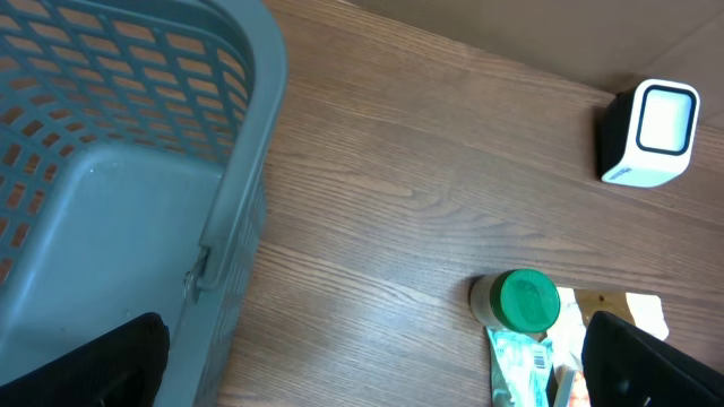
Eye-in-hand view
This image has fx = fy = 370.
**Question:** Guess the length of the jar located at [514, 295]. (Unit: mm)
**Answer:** I make the jar located at [514, 295] about 98 millimeters.

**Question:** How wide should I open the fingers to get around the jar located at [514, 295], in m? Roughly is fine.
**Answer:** Looks like 0.06 meters.

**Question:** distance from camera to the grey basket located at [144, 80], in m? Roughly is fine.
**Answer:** Close to 0.29 meters.

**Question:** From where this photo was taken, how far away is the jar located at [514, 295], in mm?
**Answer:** Close to 376 millimeters.

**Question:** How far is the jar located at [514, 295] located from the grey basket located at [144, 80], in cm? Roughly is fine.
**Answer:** They're about 39 centimeters apart.

